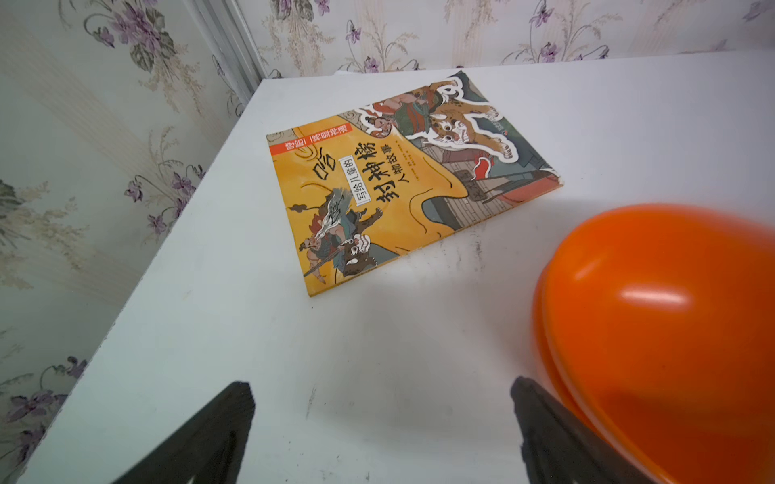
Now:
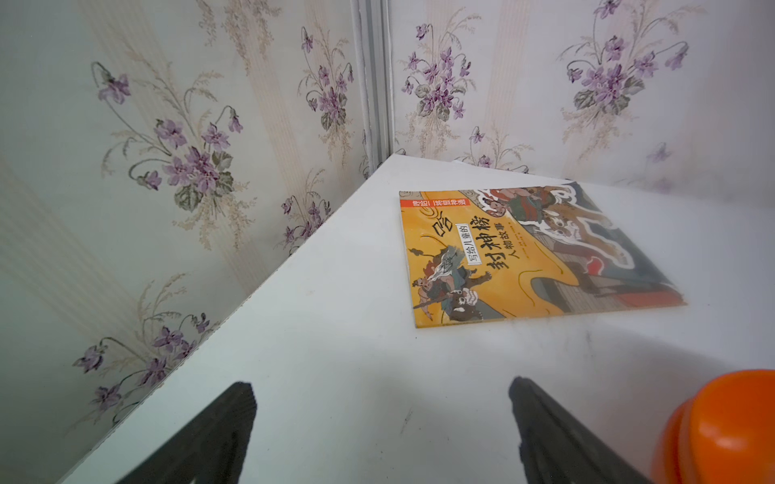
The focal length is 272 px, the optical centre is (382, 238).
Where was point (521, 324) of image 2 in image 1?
[416, 256]
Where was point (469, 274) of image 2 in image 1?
[359, 216]
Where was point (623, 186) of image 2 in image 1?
[512, 61]
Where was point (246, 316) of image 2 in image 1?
[114, 349]
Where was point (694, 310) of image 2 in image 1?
[570, 188]
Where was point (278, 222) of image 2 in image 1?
[131, 214]
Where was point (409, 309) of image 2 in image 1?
[300, 278]
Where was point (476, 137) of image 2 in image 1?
[353, 35]
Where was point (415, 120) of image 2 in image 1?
[276, 27]
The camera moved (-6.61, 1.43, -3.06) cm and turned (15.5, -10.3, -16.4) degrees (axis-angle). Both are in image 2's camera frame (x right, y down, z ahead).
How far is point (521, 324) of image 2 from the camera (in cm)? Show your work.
Match in image 1: (416, 256)
Lens distortion: small
Corrected for the turn = (416, 256) rotated by (-15.5, 10.3, 16.4) degrees = (452, 352)
Disparity in x = 452 - 521 = -69 px
Pixels from centre = 452 - 382 = 70 px
Depth = (focal length × move right - pixels from centre × move ahead) / disparity = (272 × (-6.61) - 70 × (-3.06)) / (-69) = (-1797.92 - (-214.2)) / (-69) = -1583.72 / (-69) = 23.0 cm
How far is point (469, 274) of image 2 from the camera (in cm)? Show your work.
Match in image 1: (359, 216)
Lens distortion: small
Corrected for the turn = (359, 216) rotated by (-15.5, 10.3, 16.4) degrees = (404, 291)
Disparity in x = 404 - 469 = -65 px
Pixels from centre = 404 - 382 = 22 px
Depth = (focal length × move right - pixels from centre × move ahead) / disparity = (272 × (-6.61) - 22 × (-3.06)) / (-65) = (-1797.92 - (-67.32)) / (-65) = -1730.6 / (-65) = 26.6 cm
